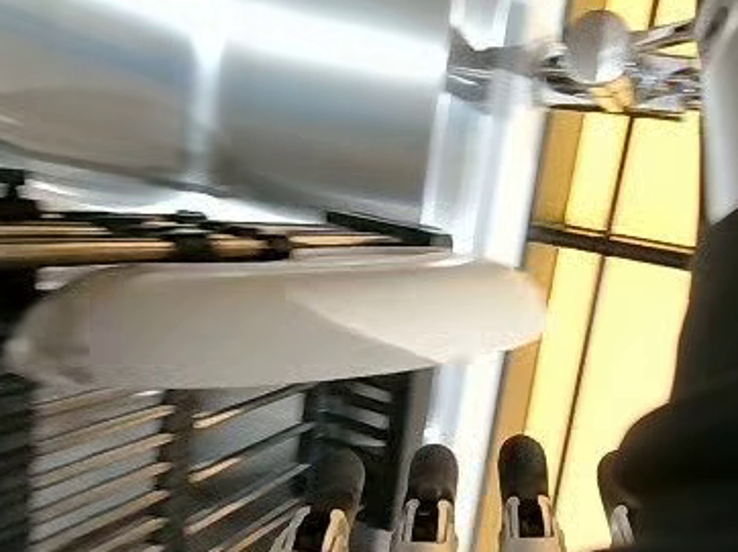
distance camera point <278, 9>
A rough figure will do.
42 cm.
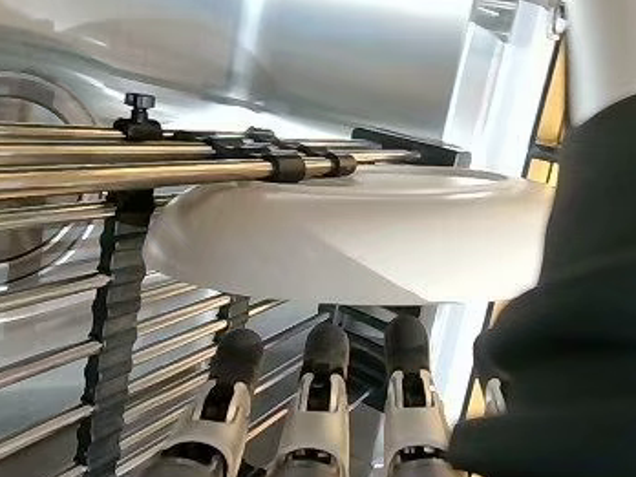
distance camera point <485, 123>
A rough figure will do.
41 cm.
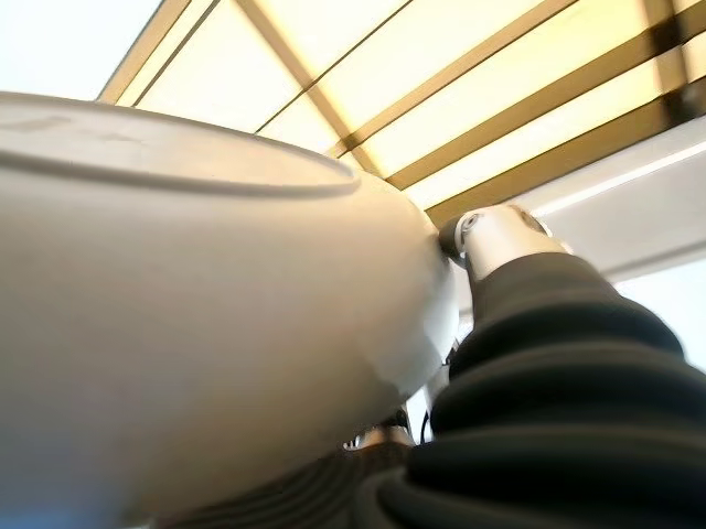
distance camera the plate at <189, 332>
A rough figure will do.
6 cm.
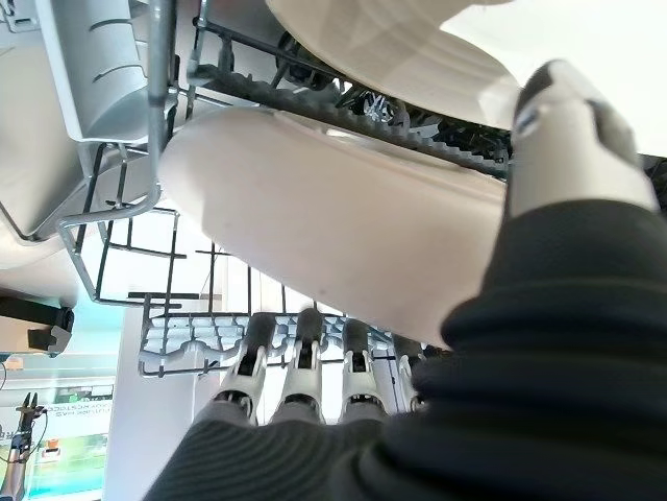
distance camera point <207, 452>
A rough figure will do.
7 cm.
